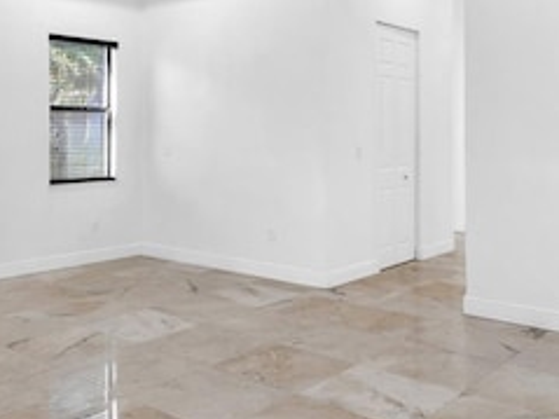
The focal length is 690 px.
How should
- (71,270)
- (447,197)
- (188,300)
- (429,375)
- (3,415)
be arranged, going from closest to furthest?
(3,415), (429,375), (188,300), (71,270), (447,197)

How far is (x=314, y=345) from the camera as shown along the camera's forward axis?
4.65m

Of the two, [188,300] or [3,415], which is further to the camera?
[188,300]

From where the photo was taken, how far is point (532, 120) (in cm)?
513

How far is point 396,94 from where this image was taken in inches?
283

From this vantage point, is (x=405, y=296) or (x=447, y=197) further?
(x=447, y=197)

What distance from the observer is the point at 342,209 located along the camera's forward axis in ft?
21.1

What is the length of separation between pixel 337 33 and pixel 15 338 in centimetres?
376

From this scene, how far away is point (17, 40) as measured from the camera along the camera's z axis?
6.18 m

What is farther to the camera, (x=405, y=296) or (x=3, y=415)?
(x=405, y=296)

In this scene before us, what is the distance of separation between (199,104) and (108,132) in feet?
3.59

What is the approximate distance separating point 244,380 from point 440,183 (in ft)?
15.6

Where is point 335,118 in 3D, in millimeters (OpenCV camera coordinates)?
(480, -837, 6265)

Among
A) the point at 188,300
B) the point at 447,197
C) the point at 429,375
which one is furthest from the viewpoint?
the point at 447,197

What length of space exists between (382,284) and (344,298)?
667 millimetres

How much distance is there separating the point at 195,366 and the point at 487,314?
2.39 meters

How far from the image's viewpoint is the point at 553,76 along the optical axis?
5009mm

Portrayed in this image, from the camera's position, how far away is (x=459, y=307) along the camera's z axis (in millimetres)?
5709

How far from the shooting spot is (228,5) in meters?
6.69

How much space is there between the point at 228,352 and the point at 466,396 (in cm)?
143

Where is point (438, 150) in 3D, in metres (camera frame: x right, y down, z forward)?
(1.74, -0.68, 7.96)

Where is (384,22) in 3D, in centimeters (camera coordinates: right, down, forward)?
(101, -187, 686)

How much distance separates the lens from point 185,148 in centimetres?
716
